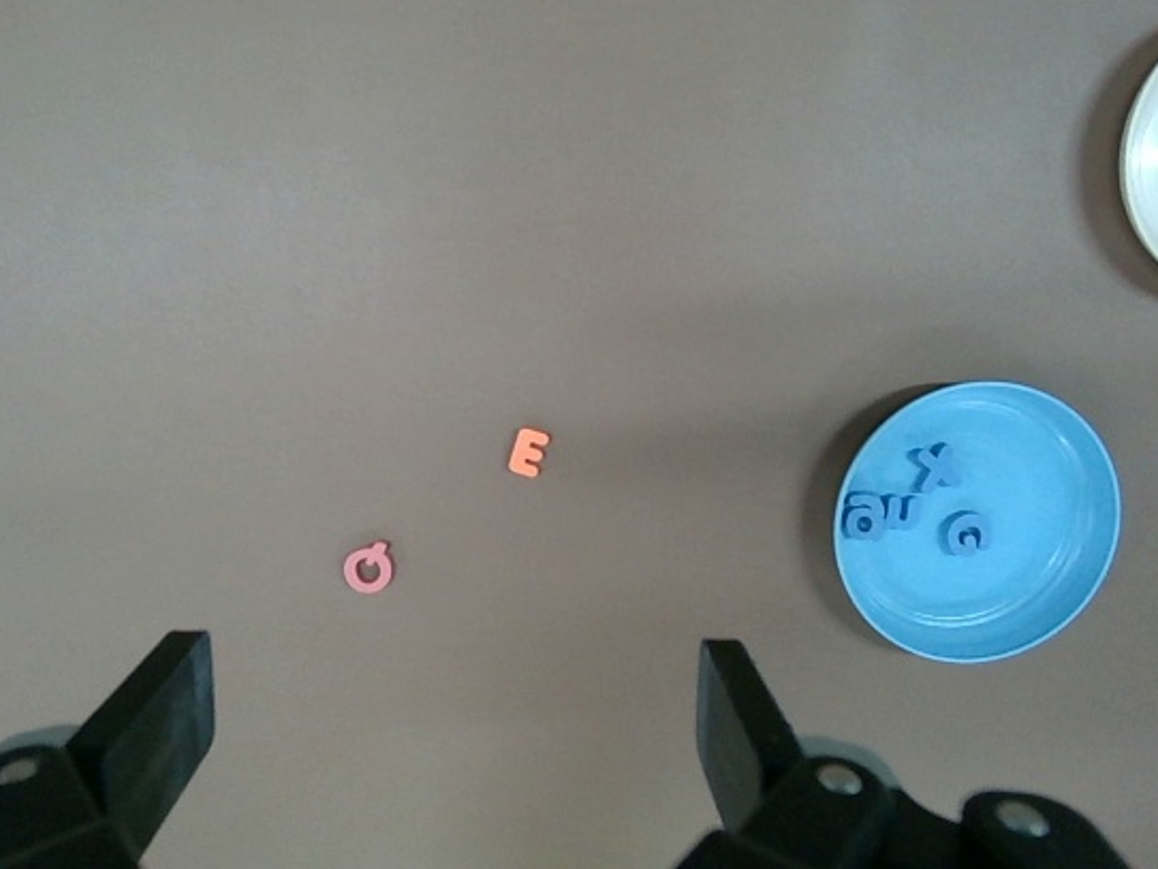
1. How about the blue plate, does it exceed 9.1 cm across? Answer yes or no.
Yes
